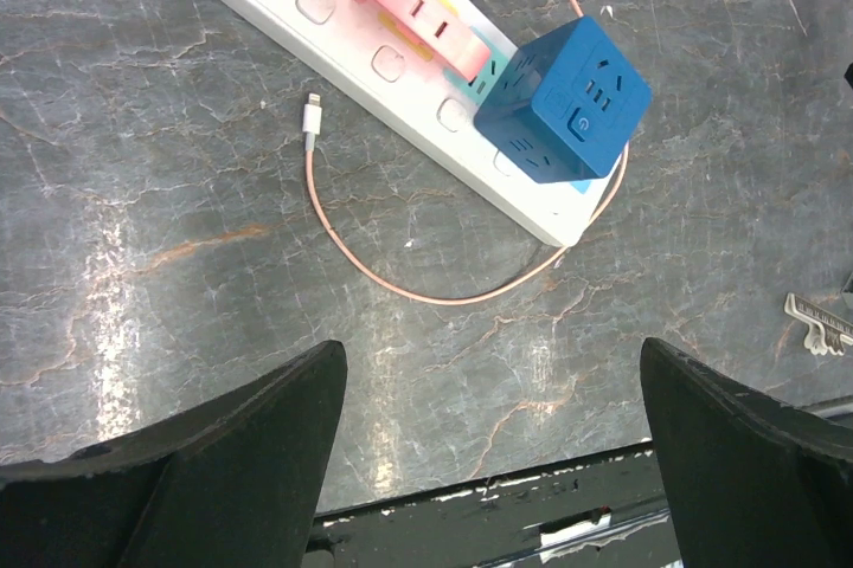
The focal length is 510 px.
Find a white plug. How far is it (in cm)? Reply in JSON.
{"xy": [313, 109], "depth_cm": 26.8}
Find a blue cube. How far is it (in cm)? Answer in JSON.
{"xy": [568, 101], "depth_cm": 24.6}
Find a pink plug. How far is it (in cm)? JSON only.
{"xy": [442, 34], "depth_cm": 21.7}
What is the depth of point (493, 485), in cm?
36.0
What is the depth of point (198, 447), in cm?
7.5
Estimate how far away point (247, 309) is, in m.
0.269
